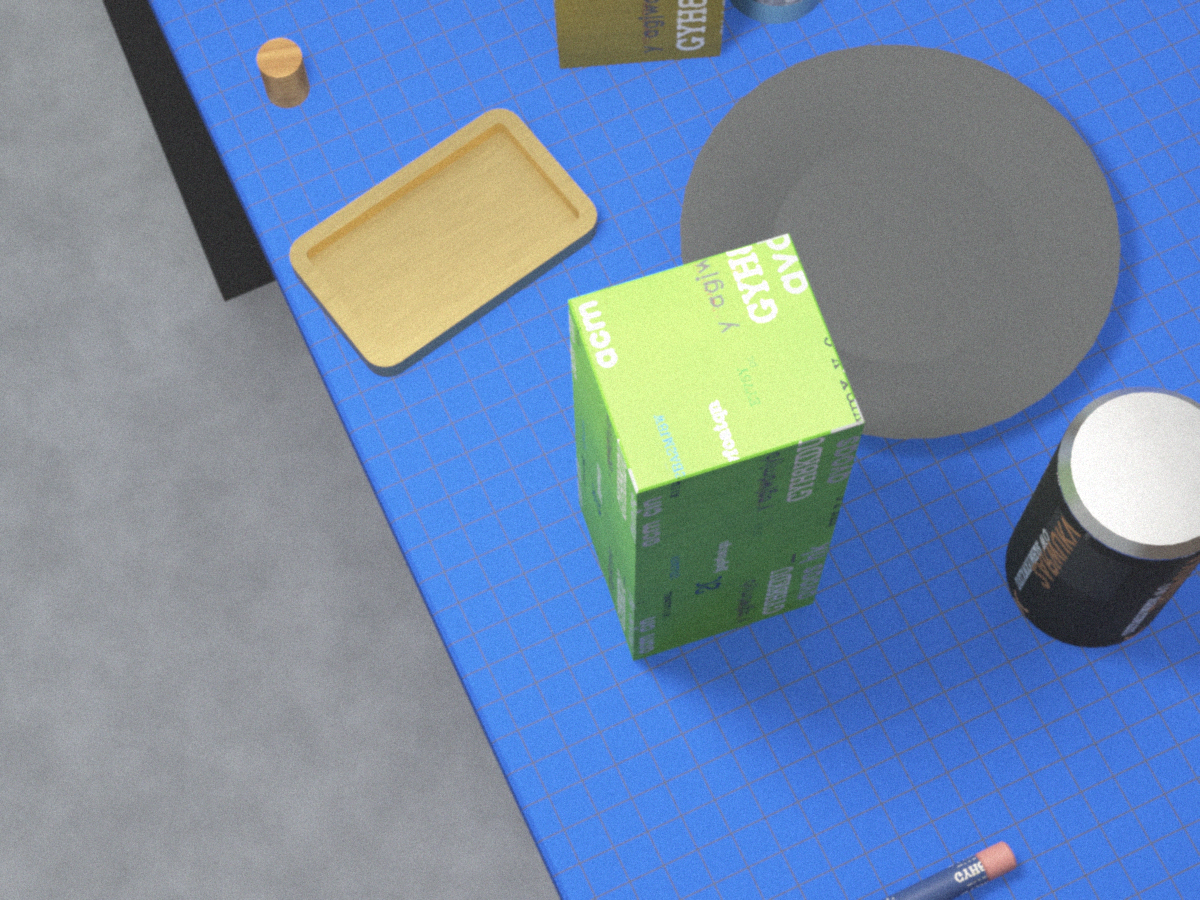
depth to the plate near [920, 227]: 36.8 inches
the point at [750, 527] vs the tray near [443, 242] nearer: the point at [750, 527]
the point at [602, 21] to the point at [1043, 303] dist: 8.8 inches
